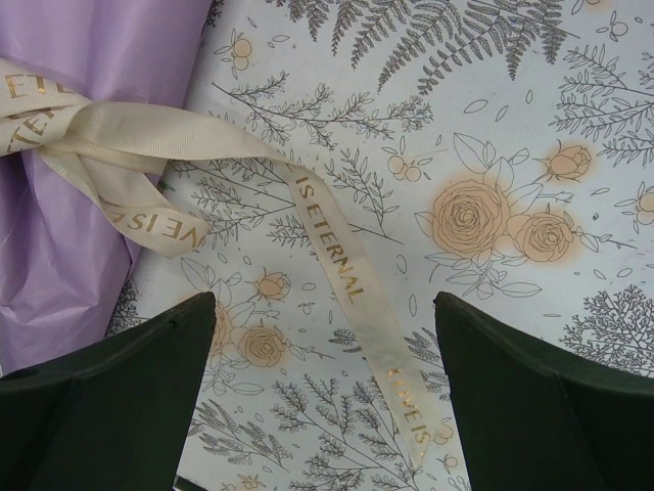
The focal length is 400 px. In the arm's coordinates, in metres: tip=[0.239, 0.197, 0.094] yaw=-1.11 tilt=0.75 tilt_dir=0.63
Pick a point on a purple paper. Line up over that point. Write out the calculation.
Purple paper: at (117, 50)
Spot straight below the gripper: (347, 264)
Gap right in the image ≈ -0.094 m
Gap up in the image ≈ 0.100 m
Image right, in the arm's axes = (cos(yaw), sin(yaw)) = (cos(-1.11), sin(-1.11)) = (0.445, -0.896)
Image up, in the arm's axes = (-sin(yaw), cos(yaw)) = (0.896, 0.445)
Move = gap right × image right + gap up × image up = -0.094 × (0.445, -0.896) + 0.100 × (0.896, 0.445) = (0.048, 0.129) m
Target = tip + move = (0.239, 0.197) + (0.048, 0.129) = (0.287, 0.326) m
Length of the move = √(0.048² + 0.129²) = 0.138 m
Already lined up (within 0.02 m)? 0.138 ≥ 0.02, so no
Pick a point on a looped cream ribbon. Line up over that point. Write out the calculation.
Looped cream ribbon: at (103, 145)
Spot straight below the gripper: (347, 264)
Gap right in the image ≈ -0.105 m
Gap up in the image ≈ 0.061 m
Image right, in the arm's axes = (cos(yaw), sin(yaw)) = (cos(-1.11), sin(-1.11)) = (0.445, -0.896)
Image up, in the arm's axes = (-sin(yaw), cos(yaw)) = (0.896, 0.445)
Move = gap right × image right + gap up × image up = -0.105 × (0.445, -0.896) + 0.061 × (0.896, 0.445) = (0.008, 0.121) m
Target = tip + move = (0.239, 0.197) + (0.008, 0.121) = (0.247, 0.318) m
Length of the move = √(0.008² + 0.121²) = 0.121 m
Already lined up (within 0.02 m)? 0.121 ≥ 0.02, so no
